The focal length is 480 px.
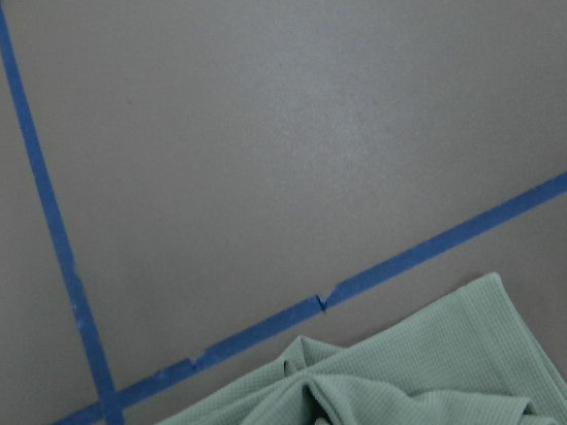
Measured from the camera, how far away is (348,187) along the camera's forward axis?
28.6cm

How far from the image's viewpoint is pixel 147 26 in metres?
0.361

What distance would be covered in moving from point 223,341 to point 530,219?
180 mm

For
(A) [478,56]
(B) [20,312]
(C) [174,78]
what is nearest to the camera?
(B) [20,312]

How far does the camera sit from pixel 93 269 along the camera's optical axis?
286 mm

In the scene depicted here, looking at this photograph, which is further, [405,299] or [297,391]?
[405,299]

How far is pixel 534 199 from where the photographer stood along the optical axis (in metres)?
0.268

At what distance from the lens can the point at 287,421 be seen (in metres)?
0.228

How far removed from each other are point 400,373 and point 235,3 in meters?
0.282

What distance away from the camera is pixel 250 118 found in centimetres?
31.5

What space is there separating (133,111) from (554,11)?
11.35 inches

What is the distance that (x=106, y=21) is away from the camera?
0.368 metres

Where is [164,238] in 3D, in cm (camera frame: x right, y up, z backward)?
(-7.2, -1.6, -28.8)

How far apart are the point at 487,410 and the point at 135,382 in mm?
178

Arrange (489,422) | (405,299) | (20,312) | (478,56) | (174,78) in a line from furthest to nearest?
(174,78), (478,56), (20,312), (405,299), (489,422)

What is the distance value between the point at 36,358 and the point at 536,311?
0.891 ft

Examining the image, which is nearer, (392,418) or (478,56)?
(392,418)

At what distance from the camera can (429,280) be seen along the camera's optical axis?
0.257 meters

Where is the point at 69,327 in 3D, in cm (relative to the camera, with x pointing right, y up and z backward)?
(-12.4, -6.7, -27.3)

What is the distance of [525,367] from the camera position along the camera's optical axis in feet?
0.759

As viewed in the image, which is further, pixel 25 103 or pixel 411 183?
pixel 25 103

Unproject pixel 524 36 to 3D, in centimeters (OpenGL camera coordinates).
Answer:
(15.5, 11.4, -31.2)

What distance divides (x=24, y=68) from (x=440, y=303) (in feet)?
1.112
